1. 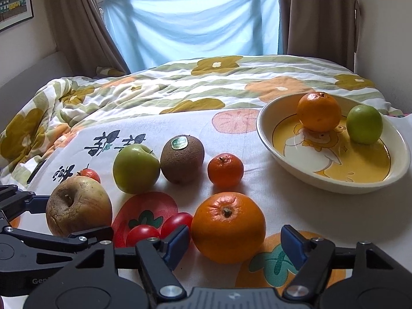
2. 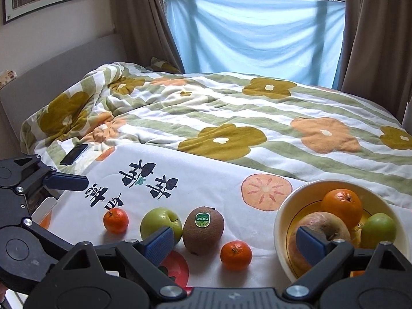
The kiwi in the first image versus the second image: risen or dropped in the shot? risen
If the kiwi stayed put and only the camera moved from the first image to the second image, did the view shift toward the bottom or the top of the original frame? the top
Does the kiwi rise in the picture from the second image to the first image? yes
